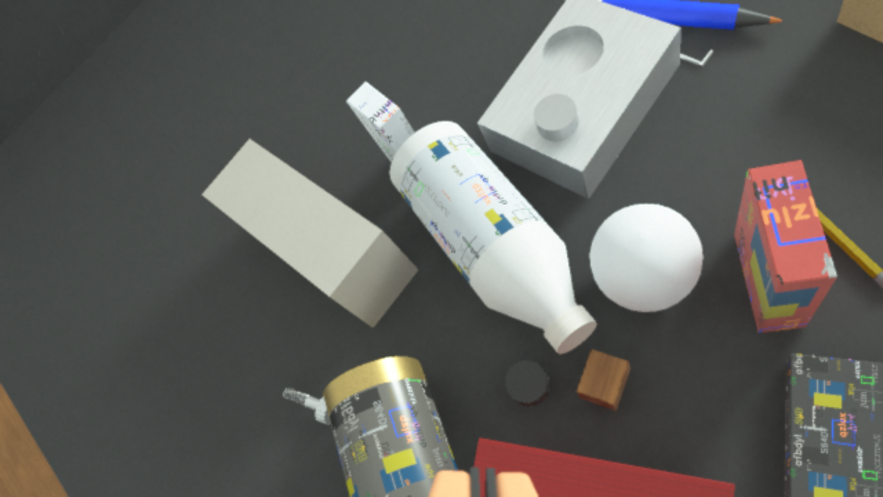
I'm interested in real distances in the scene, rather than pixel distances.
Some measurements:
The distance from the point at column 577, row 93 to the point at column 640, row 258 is 14.2 cm.
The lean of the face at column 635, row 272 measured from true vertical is 52°.
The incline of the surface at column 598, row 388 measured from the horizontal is 1°.
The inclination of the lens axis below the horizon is 61°.
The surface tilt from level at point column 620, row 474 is 0°.
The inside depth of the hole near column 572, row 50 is 0.9 cm.
